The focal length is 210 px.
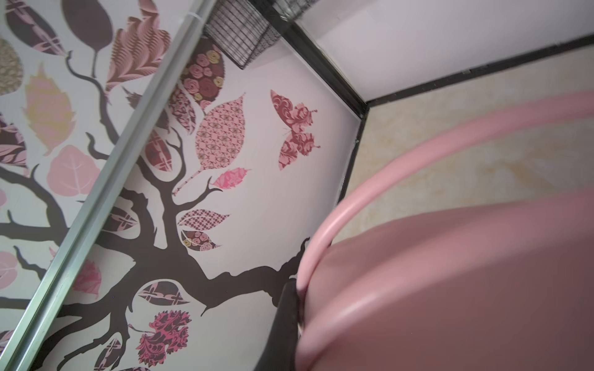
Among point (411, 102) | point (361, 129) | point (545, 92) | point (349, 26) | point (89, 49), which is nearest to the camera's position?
point (89, 49)

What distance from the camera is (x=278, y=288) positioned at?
1.669ft

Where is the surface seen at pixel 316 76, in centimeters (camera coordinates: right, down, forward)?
(4.2, -25.3, 56.1)

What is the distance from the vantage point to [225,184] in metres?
0.425

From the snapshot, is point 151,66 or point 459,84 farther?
point 459,84

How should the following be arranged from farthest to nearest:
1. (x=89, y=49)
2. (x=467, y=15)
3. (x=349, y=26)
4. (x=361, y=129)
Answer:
(x=361, y=129) > (x=349, y=26) > (x=467, y=15) > (x=89, y=49)

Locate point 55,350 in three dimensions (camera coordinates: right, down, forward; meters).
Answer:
(-0.341, 0.226, 0.290)

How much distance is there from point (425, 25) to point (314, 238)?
19.68 inches

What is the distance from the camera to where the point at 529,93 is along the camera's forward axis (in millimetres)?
337

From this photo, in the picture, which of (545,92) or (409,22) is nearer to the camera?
(545,92)

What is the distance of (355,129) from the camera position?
66.1 cm

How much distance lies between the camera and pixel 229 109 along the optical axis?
42.5 centimetres

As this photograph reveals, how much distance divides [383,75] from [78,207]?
25.49 inches

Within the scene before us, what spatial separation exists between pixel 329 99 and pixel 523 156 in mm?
418

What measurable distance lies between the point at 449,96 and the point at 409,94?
103mm

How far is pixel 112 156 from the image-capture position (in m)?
0.298

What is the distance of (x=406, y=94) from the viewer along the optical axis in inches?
21.00

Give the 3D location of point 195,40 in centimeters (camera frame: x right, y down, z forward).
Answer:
(-17.8, -21.6, 35.4)

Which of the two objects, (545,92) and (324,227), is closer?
(324,227)

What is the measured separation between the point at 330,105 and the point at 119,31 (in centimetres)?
46.0

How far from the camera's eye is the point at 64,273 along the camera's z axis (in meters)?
0.272

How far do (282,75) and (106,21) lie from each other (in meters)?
0.311

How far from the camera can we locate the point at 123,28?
322 mm
